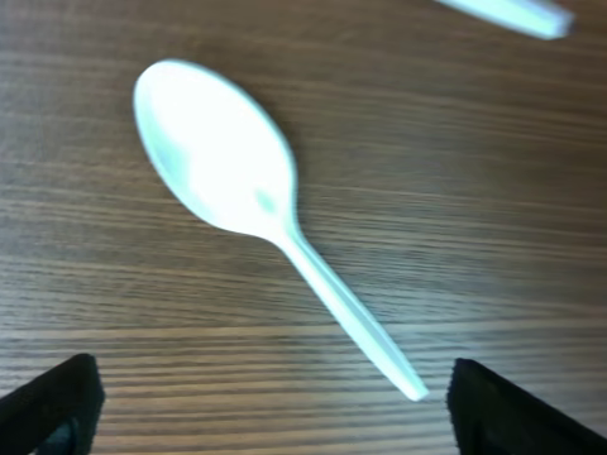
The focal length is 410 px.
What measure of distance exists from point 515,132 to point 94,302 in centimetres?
16.8

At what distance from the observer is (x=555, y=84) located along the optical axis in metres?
0.16

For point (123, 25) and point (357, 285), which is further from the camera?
point (357, 285)

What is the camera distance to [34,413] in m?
0.07

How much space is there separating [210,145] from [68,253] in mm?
63

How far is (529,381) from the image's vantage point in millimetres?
195

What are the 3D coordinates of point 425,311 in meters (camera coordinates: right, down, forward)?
(0.050, 0.035, 0.173)

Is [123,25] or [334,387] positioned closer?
[123,25]

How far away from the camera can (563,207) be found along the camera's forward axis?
17.2 cm

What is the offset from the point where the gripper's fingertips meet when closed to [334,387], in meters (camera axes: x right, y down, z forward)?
(0.020, 0.033, 0.080)

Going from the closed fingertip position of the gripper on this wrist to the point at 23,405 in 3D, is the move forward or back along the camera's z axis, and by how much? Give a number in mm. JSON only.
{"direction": "back", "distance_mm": 30}

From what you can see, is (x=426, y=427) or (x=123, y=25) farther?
(x=426, y=427)

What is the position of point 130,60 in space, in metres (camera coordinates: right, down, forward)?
(-0.054, -0.053, 0.124)

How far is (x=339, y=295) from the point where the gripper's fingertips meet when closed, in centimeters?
7.0

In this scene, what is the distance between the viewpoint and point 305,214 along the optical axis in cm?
15.1

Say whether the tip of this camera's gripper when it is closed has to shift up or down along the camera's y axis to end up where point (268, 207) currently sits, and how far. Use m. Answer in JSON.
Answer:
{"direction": "up", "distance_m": 0.041}

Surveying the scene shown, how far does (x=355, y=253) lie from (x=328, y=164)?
36 mm

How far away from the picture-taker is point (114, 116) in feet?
0.42

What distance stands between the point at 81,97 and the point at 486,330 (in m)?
0.18

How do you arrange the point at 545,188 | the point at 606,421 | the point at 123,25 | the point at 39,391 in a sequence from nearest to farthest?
the point at 39,391, the point at 123,25, the point at 545,188, the point at 606,421

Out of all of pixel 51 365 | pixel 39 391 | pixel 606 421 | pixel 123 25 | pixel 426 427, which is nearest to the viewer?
pixel 39 391

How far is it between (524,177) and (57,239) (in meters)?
0.17

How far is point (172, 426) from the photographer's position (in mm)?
165

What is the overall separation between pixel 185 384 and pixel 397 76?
0.14 m

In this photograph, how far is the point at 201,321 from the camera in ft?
0.51

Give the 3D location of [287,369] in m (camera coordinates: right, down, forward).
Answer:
(-0.007, 0.058, 0.167)

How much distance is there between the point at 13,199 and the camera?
12.8 centimetres
